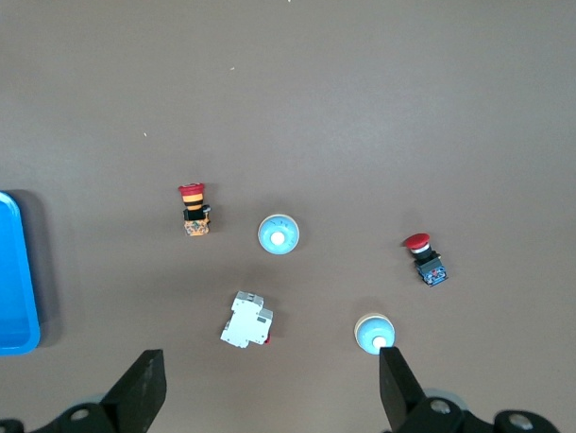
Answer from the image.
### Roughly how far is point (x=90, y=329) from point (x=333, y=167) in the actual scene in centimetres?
48.5

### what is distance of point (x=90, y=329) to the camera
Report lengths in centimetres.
61.3

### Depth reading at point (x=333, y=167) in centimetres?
56.6

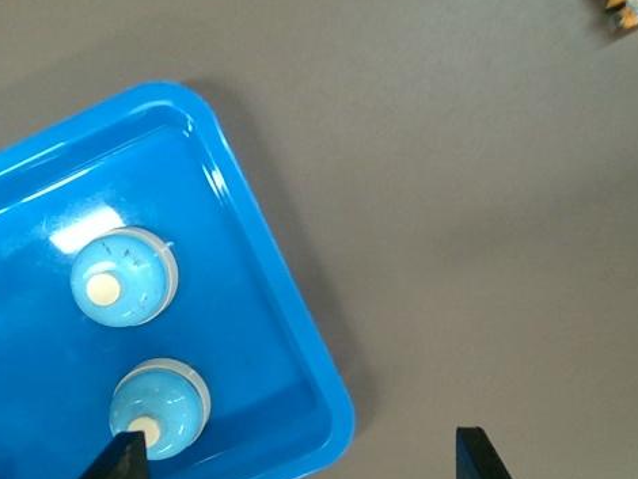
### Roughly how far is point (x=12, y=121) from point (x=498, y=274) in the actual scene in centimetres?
33.4

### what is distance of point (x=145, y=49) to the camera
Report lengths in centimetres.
33.6

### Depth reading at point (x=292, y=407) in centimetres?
36.1

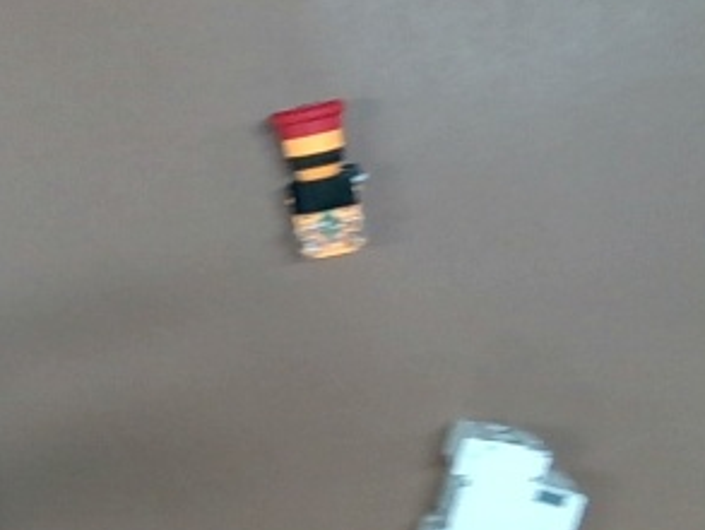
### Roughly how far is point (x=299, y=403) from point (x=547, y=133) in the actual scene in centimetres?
19.4

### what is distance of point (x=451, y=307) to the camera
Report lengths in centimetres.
50.9

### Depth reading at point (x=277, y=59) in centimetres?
48.7

